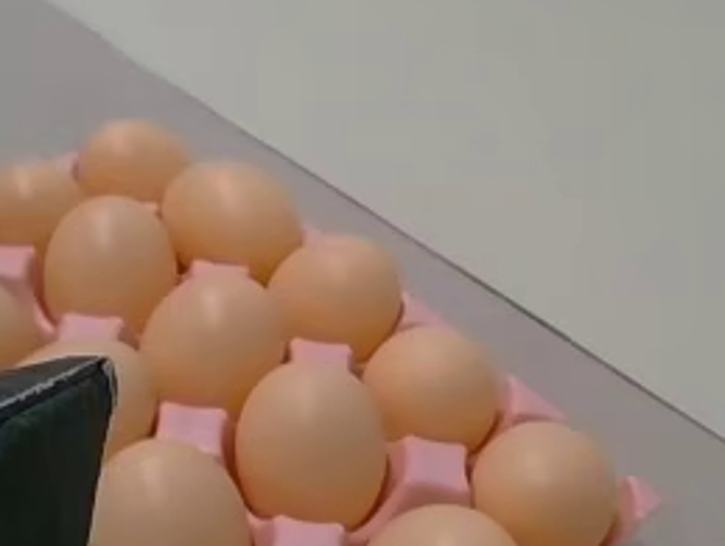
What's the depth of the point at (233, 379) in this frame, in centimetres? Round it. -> Roughly 30 cm.
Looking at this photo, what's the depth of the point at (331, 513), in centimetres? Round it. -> Roughly 27 cm.
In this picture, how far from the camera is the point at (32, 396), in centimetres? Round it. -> Roughly 8 cm.
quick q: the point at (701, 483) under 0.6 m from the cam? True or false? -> True.
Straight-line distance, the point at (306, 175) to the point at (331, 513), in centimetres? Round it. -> Roughly 21 cm.
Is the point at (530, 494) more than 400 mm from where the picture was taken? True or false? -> False.
